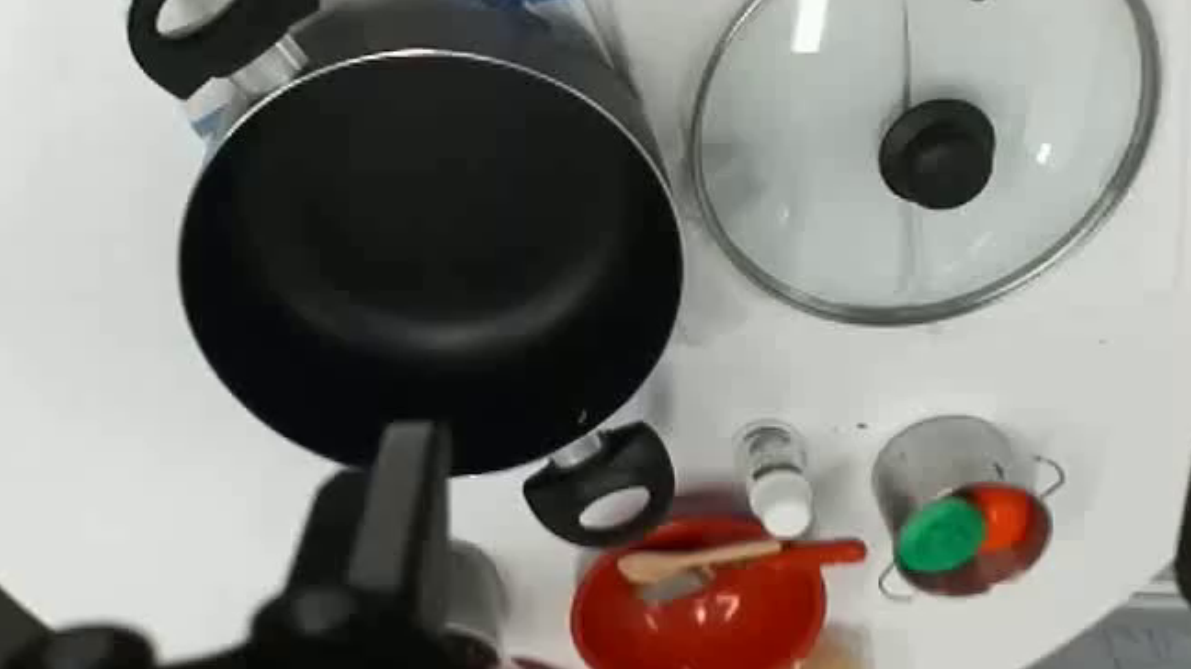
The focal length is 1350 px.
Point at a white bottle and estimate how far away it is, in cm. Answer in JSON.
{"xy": [771, 460], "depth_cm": 83.6}
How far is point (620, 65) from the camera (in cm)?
70.7
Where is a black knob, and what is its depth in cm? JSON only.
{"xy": [943, 133], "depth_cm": 69.5}
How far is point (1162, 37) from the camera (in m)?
0.704
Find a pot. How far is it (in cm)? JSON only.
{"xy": [429, 234], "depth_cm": 76.0}
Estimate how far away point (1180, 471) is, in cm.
87.5
